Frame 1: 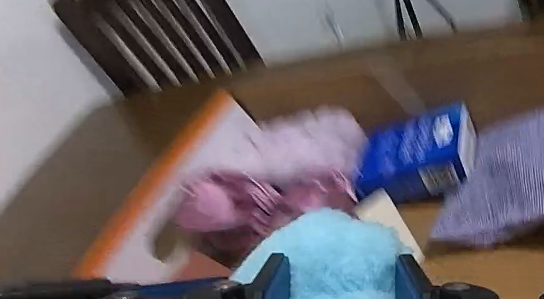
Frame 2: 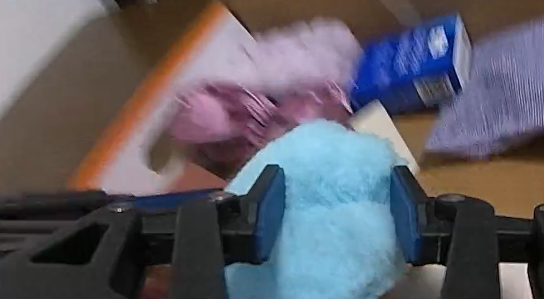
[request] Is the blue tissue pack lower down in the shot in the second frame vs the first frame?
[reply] No.
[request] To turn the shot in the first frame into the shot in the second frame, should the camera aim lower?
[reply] Yes.
